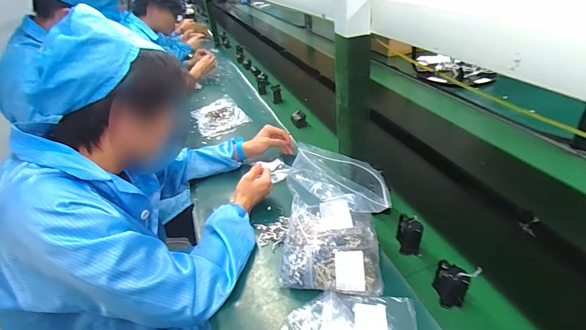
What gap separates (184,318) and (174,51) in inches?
69.80

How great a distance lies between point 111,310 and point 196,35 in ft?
6.013

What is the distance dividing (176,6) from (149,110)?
1.019 m

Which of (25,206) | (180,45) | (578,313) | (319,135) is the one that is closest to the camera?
(25,206)

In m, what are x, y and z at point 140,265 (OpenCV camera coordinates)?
(-0.244, 0.161, 0.535)

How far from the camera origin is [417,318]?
543mm

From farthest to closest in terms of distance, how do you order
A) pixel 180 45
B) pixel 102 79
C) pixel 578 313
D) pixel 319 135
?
pixel 180 45
pixel 319 135
pixel 578 313
pixel 102 79

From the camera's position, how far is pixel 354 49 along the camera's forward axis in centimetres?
49.7

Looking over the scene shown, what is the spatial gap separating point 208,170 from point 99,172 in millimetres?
389

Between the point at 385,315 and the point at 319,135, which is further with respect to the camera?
the point at 319,135

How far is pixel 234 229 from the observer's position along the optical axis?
0.699 meters

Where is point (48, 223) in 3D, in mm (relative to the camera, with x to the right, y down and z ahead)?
(-343, 81, 468)

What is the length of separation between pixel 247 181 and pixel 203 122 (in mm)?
591

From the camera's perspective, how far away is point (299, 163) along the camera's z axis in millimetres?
633

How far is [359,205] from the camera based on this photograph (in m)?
0.573

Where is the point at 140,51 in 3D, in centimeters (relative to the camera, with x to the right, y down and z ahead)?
(-26.3, -19.4, 57.4)

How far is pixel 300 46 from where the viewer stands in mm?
2253

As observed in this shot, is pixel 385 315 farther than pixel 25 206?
Yes

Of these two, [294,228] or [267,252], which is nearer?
[294,228]

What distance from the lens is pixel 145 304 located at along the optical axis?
0.537 metres

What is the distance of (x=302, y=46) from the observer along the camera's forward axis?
225.4 cm

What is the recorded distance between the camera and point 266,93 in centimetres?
144.5

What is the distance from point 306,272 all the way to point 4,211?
45.6cm
